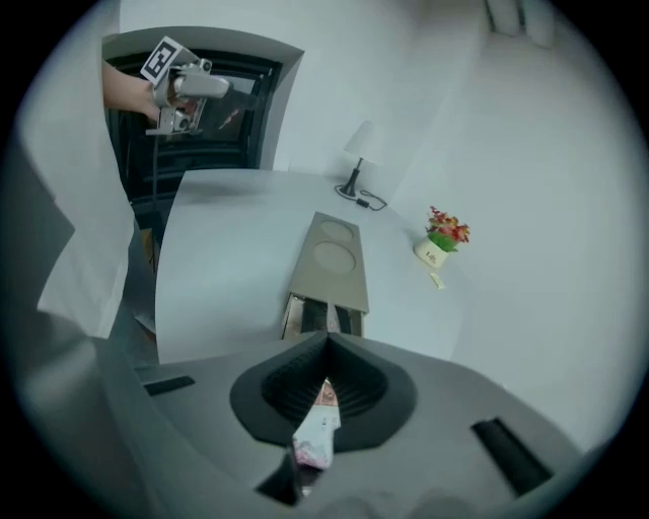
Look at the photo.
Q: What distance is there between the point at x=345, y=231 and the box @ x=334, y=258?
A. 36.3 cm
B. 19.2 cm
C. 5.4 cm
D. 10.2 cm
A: D
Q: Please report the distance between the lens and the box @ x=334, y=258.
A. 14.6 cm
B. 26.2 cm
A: B
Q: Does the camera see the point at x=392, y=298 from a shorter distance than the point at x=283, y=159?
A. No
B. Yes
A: B
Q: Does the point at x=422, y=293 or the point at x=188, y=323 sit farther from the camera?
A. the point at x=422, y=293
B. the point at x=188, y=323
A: A
